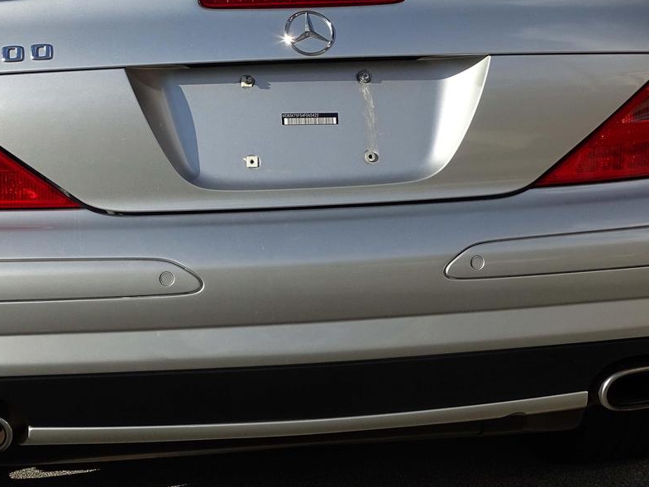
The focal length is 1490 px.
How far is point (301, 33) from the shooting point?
2762mm

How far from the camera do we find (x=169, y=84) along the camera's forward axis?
9.01 feet

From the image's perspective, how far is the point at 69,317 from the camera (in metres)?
2.69

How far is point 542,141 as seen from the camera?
9.52 feet

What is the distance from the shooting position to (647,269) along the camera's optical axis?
2.94 m

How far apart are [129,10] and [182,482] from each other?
1397 millimetres

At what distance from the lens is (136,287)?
2.69 meters

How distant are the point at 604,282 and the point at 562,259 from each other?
10 centimetres

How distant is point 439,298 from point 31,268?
2.49ft

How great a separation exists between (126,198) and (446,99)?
640 mm

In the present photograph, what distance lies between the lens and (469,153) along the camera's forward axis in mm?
2849

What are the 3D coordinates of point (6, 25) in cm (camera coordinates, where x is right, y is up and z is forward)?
(-58, 40, 270)

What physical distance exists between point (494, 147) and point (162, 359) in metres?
0.75

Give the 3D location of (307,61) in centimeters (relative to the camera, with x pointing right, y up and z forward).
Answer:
(-3, 34, 277)

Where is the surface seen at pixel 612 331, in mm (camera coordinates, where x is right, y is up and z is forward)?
(558, -169, 2951)

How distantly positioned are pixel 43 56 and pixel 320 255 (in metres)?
0.62

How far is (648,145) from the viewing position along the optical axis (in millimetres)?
2987

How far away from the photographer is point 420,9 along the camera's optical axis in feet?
9.30
